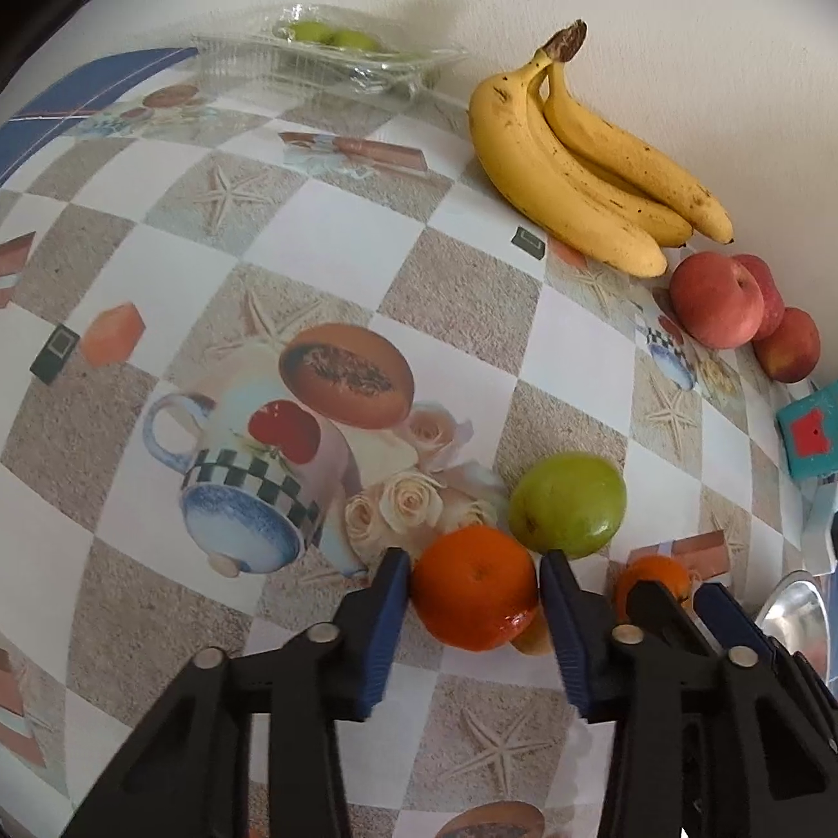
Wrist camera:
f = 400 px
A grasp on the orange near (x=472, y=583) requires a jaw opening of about 3.8 centimeters.
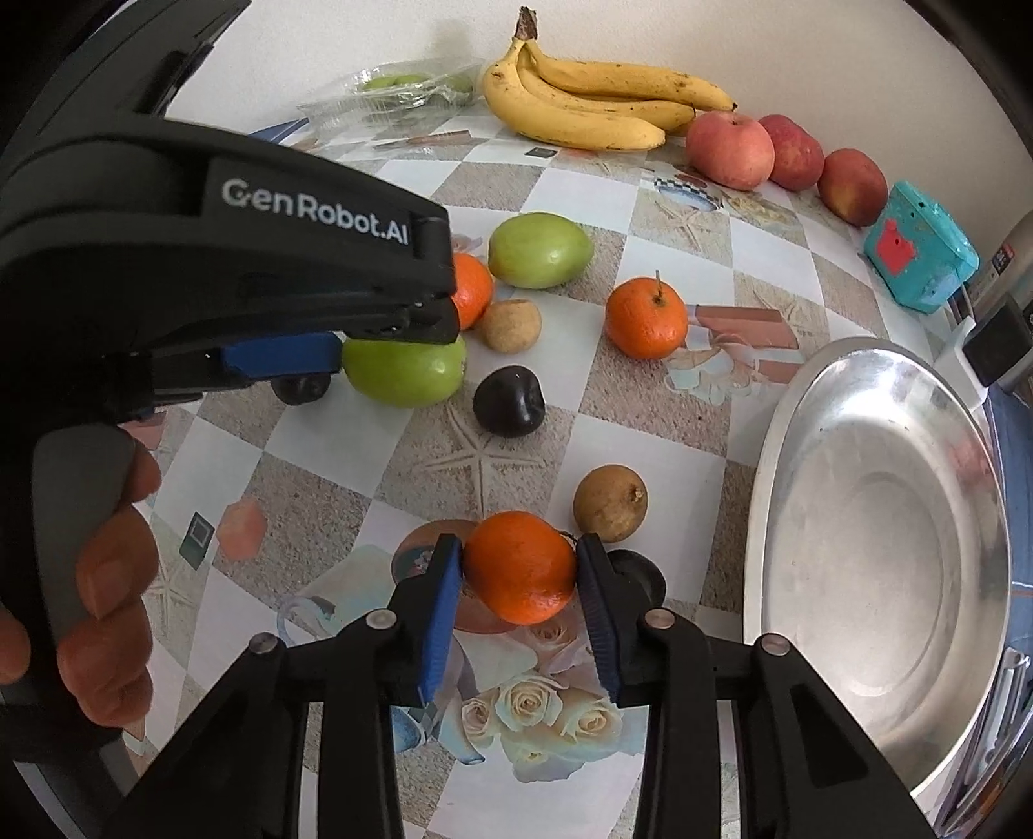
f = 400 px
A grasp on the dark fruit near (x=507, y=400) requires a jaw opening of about 2.7 centimeters.
